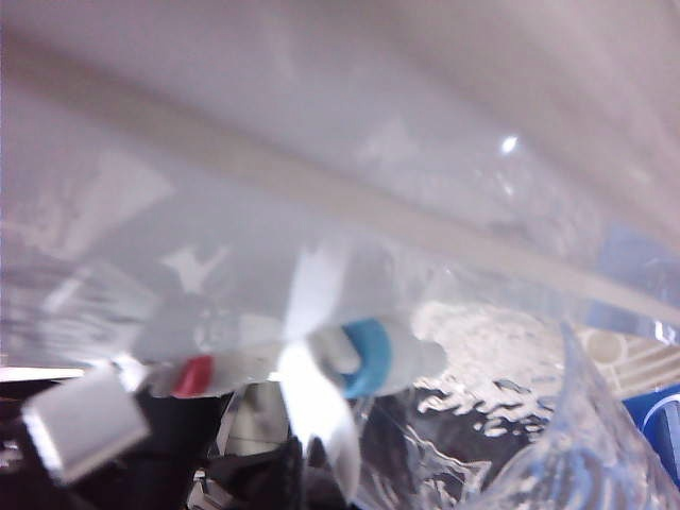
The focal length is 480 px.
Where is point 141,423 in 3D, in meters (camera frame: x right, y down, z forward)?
(-0.055, 0.045, 0.130)

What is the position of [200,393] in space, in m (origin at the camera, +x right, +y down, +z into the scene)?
(-0.064, 0.061, 0.212)

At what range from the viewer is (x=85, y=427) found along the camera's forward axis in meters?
0.123

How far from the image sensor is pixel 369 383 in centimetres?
13.8

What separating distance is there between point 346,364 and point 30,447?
0.269 feet

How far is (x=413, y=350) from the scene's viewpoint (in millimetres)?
156

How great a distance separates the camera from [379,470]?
7.19 inches

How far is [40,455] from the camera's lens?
0.393 ft

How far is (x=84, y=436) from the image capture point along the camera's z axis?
122 millimetres

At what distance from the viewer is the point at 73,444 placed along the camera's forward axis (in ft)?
0.393

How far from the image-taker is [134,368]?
0.657ft

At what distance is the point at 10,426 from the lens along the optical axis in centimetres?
12.1

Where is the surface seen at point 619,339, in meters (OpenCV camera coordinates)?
(0.151, 0.047, 0.267)
